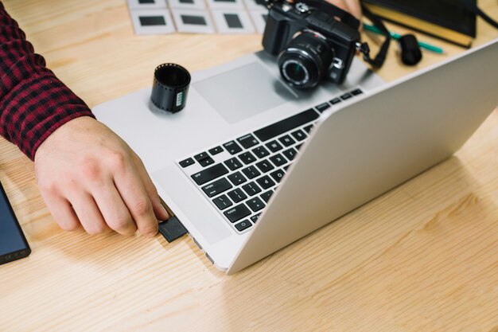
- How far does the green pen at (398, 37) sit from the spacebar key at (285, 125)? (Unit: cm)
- 29.4 centimeters.
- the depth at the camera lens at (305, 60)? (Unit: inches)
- 38.1 inches.
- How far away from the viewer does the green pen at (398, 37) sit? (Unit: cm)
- 112.7 centimeters.
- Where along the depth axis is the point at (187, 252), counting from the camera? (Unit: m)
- 0.817 meters.
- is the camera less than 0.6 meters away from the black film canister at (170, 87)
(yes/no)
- No.
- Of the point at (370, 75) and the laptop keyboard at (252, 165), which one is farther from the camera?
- The point at (370, 75).
